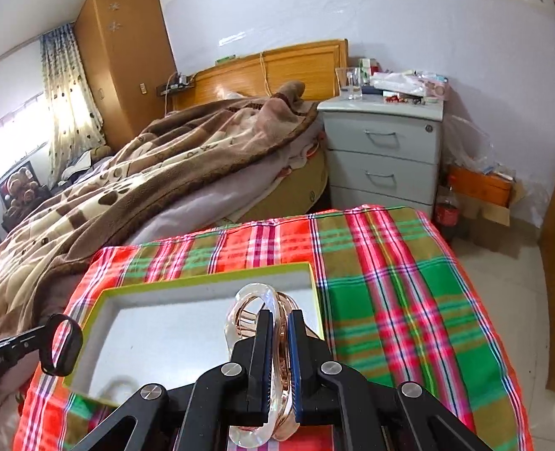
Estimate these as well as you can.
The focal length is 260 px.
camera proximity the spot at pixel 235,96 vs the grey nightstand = grey nightstand
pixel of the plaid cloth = 397,290
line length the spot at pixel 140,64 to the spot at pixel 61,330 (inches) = 80
